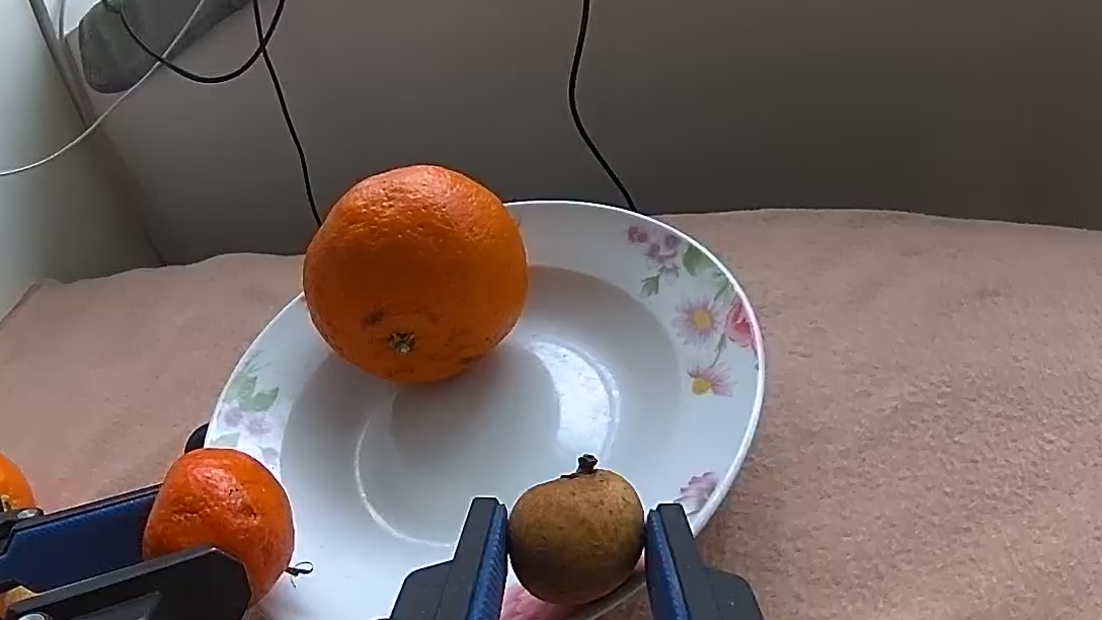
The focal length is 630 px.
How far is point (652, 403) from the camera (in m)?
0.19
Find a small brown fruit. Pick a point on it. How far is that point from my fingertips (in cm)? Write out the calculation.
Where the fingertips would meet: pixel (574, 534), depth ~ 12.9 cm
Small brown fruit: pixel (575, 541), depth ~ 11.5 cm
Forward = object depth - fingertip depth = 11.5 - 12.9 = -1.4 cm
Right of the fingertips ~ 0.0 cm
Down from the fingertips ~ -0.3 cm
Distance = sqrt(forward**2 + right**2 + down**2) = sqrt((-1.4)**2 + 0.0**2 + (-0.3)**2) = 1.4 cm
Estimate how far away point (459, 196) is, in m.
0.18
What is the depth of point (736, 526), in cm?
16.5
